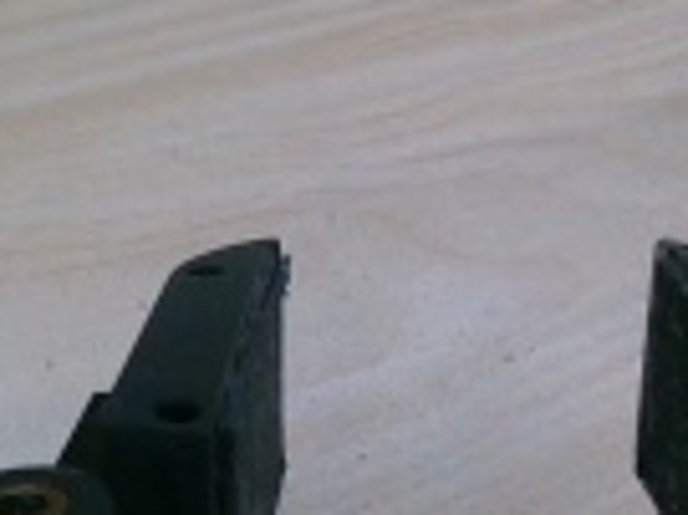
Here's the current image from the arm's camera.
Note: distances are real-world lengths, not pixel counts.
Measured point to point, the point at x=364, y=109 and the point at x=236, y=471 are 4.2 inches apart.
Looking through the camera, the point at x=364, y=109 is about 7.1 inches away.
When the point at x=496, y=43 and the point at x=354, y=328 are compared by camera distance, the farther is the point at x=496, y=43.
From where the picture was taken, the point at x=578, y=390 is about 6.1 inches away.
Between the point at x=236, y=471 and the point at x=308, y=216, the object deeper in the scene is the point at x=308, y=216.
